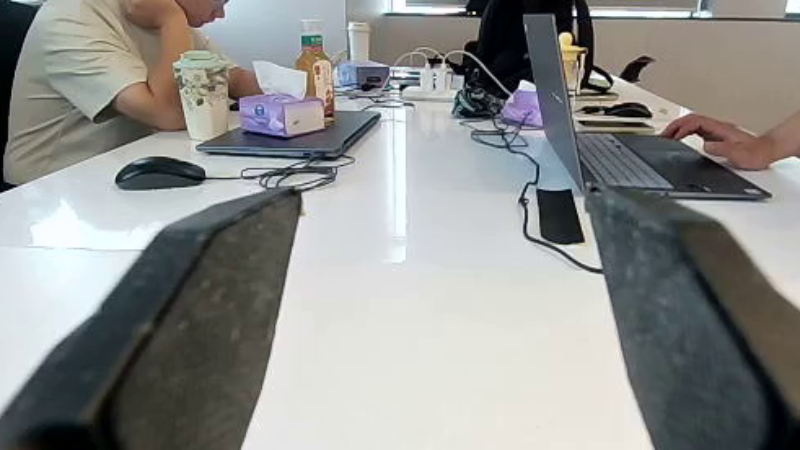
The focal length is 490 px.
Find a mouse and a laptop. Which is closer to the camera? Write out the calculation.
Mouse: pixel (153, 173), depth ~ 65.7 cm
Laptop: pixel (328, 142), depth ~ 82.5 cm
Compare the depths: 65.7 < 82.5
Answer: mouse
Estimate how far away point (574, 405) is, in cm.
31.4
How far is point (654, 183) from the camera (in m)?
0.676
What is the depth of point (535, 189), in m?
0.676
